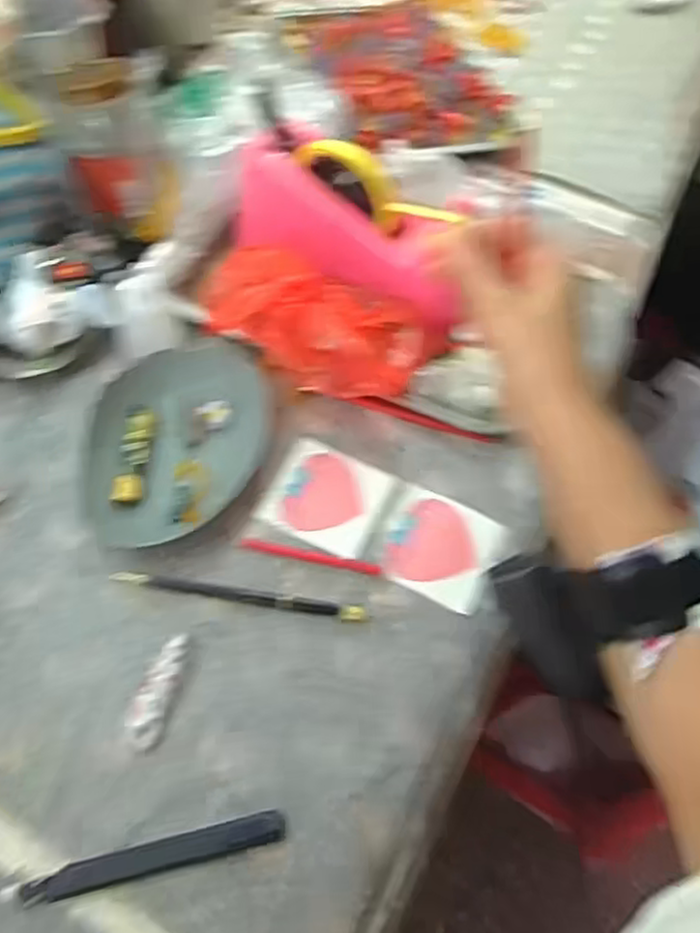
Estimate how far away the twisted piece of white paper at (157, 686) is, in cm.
43.1
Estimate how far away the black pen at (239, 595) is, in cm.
46.4
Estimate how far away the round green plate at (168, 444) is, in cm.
51.5
